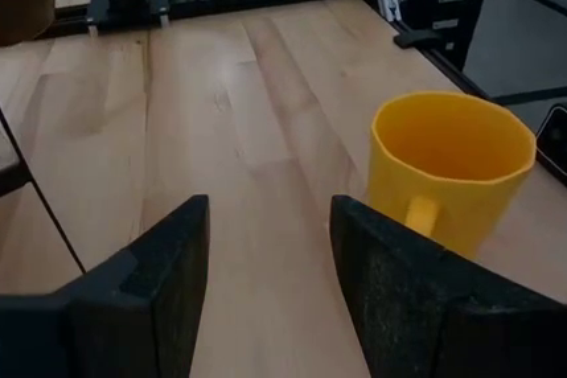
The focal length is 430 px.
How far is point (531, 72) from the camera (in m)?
2.02
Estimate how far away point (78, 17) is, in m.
0.65
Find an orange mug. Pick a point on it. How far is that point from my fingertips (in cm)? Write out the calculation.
Where the fingertips would meet: at (278, 218), depth ≈ 11.0 cm
Orange mug: at (453, 167), depth ≈ 29.7 cm
Ahead = object depth − fingertip depth = 29.7 − 11.0 = 18.7 cm
Right of the fingertips ≈ 14.0 cm
Down from the fingertips ≈ -0.3 cm
Distance = √(ahead² + right² + down²) = √(18.7² + 14.0² + (-0.3)²) = 23.4 cm
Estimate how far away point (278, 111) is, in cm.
44.5
